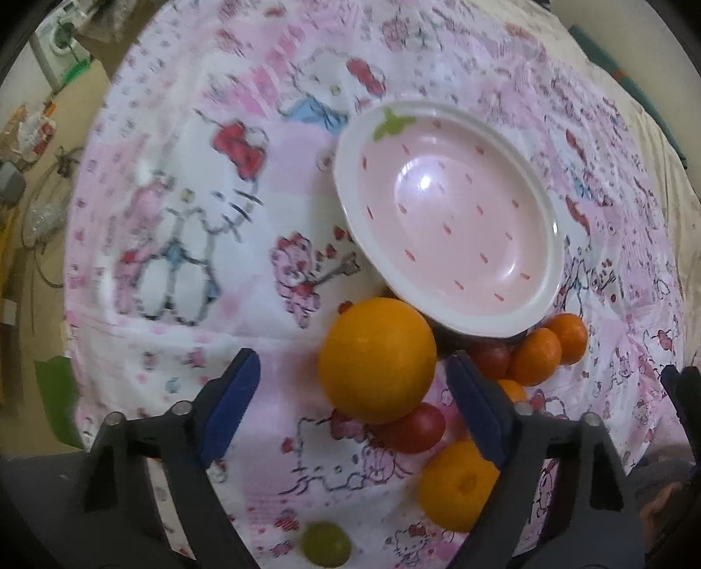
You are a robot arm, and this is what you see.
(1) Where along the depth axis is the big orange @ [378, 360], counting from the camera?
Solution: 106 millimetres
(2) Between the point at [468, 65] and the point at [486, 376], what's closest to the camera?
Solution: the point at [486, 376]
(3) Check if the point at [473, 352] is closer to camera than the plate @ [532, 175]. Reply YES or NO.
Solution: YES
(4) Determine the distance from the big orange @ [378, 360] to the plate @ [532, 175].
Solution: 230 millimetres
